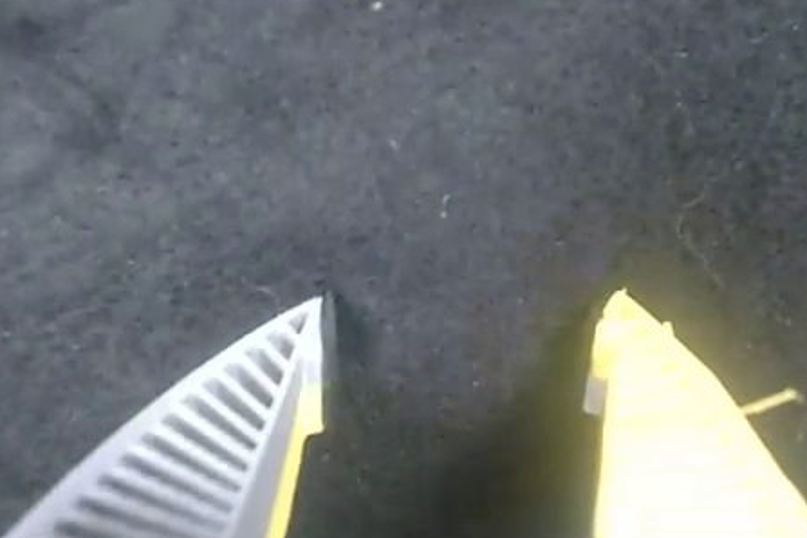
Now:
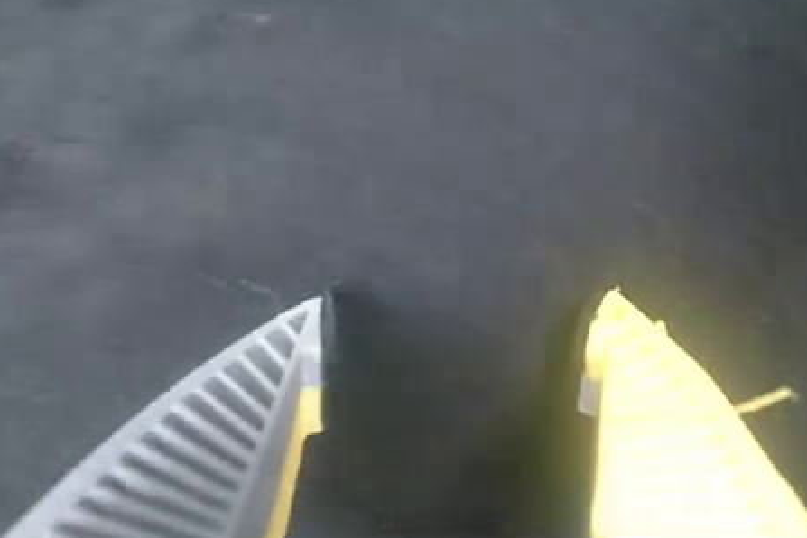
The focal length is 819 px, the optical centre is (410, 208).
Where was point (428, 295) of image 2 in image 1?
[502, 312]
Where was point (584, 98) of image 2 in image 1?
[694, 143]
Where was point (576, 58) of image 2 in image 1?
[695, 102]
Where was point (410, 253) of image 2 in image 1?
[492, 266]
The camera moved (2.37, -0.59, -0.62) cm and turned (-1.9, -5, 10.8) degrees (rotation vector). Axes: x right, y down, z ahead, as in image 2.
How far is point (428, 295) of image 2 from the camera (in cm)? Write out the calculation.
Same point in image 1: (502, 312)
Lens distortion: small
With the camera's turn undone = (502, 312) rotated by (1.9, 5, -10.8) degrees = (590, 260)
Parallax in x = 590 − 428 = 162 px
Pixels from centre = 590 − 410 = 180 px
Depth = (focal length × move right − pixels from centre × move ahead) / parallax = (819 × 2.37 − 180 × (-0.62)) / 162 = (1941.03 − (-111.6)) / 162 = 2052.63 / 162 = 12.7 cm
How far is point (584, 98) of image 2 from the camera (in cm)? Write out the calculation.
Same point in image 1: (694, 143)
Lens distortion: small
With the camera's turn undone = (694, 143) rotated by (1.9, 5, -10.8) degrees = (757, 52)
Parallax in x = 757 − 584 = 173 px
Pixels from centre = 757 − 410 = 347 px
Depth = (focal length × move right − pixels from centre × move ahead) / parallax = (819 × 2.37 − 347 × (-0.62)) / 173 = (1941.03 − (-215.14)) / 173 = 2156.17 / 173 = 12.5 cm
